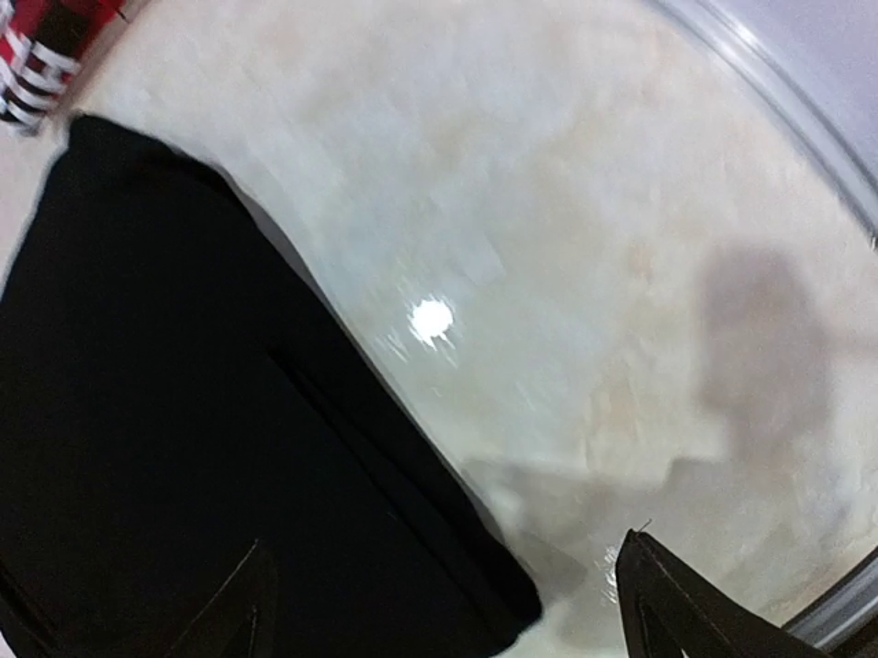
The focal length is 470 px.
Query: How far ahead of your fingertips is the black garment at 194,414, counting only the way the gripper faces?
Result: About 9.9 cm
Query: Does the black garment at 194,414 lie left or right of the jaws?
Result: Left
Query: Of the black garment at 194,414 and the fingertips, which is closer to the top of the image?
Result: The black garment at 194,414
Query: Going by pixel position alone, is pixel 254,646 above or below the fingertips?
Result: Below
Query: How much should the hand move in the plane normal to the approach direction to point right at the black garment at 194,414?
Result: Left: 11.6 cm / down: 3.2 cm
